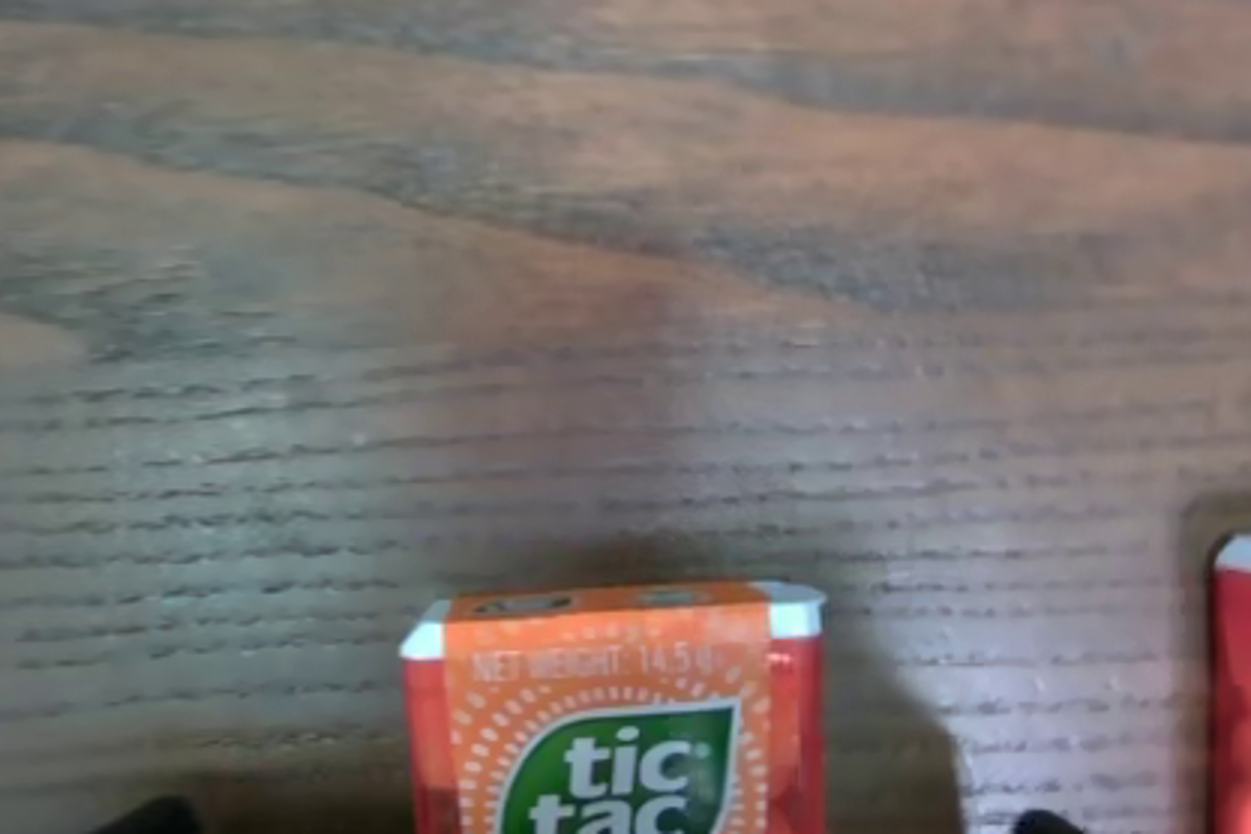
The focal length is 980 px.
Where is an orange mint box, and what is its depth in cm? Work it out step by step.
Location: (613, 703)
Endpoints: (417, 819), (819, 813)
Size in the image = sqrt((819 - 417)^2 + (819 - 813)^2) = 402 px
Actual size: about 3.6 cm
Distance = focal length * actual size / size in the image = 980 * 3.6 / 402 = 8.8 cm
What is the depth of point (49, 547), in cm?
9.6
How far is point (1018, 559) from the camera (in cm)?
10.2
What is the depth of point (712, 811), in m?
0.086
